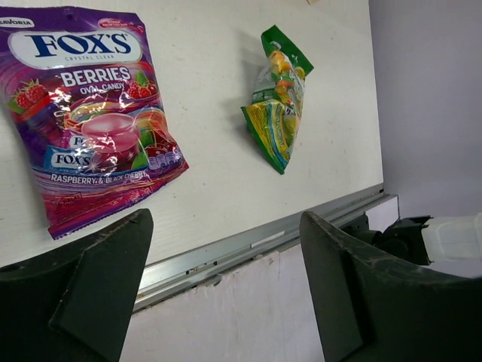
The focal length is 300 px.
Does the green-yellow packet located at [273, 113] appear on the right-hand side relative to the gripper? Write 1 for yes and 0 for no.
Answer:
1
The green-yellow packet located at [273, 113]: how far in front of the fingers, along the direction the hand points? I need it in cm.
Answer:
Roughly 21.2 cm
